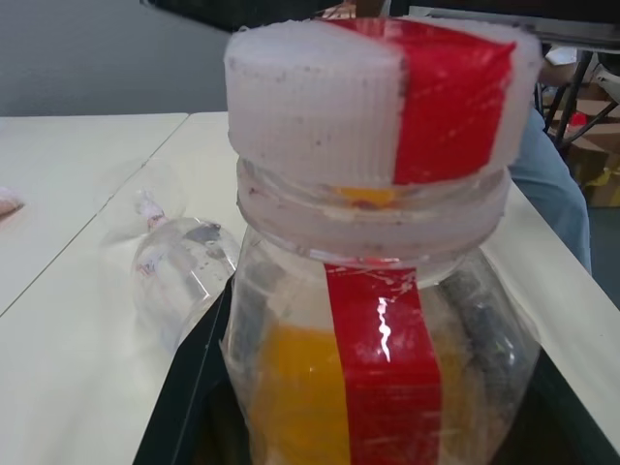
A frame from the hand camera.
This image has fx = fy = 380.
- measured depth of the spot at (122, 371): 8.4 in
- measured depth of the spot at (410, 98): 2.4 in
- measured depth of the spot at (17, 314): 10.0 in
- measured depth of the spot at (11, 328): 9.5 in
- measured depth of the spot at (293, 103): 2.5 in
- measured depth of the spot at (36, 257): 12.0 in
